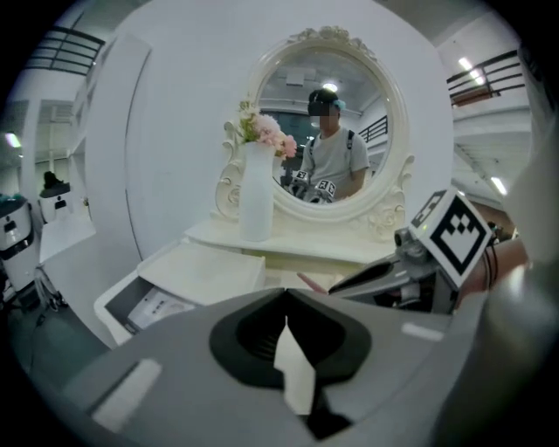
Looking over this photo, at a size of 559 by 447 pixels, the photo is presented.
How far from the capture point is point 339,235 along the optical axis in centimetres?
41.6

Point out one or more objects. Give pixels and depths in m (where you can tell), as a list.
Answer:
- tall white vase (255, 188): 0.306 m
- oval mirror (332, 132)

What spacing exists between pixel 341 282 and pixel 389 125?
529 mm

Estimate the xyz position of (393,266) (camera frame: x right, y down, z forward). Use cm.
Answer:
(13.5, 5.4, 12.8)

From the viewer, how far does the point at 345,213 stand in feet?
1.262

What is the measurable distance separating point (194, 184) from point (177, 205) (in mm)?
140

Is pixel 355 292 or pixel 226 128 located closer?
pixel 355 292

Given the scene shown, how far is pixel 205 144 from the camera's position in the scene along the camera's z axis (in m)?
0.400

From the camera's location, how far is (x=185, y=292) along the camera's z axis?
0.566 ft

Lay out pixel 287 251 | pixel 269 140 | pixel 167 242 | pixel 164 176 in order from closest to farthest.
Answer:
pixel 269 140
pixel 287 251
pixel 164 176
pixel 167 242

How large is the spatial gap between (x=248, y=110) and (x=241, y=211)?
236mm

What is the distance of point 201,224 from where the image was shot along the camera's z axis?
39.8cm

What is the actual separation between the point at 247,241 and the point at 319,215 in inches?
8.80

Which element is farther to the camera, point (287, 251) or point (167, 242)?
point (167, 242)

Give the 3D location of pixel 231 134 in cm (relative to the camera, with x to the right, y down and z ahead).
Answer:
(-15.7, -27.3, 34.4)

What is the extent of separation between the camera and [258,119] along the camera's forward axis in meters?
0.241

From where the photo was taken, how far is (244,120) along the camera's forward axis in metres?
0.235

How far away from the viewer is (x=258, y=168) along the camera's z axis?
0.296 metres
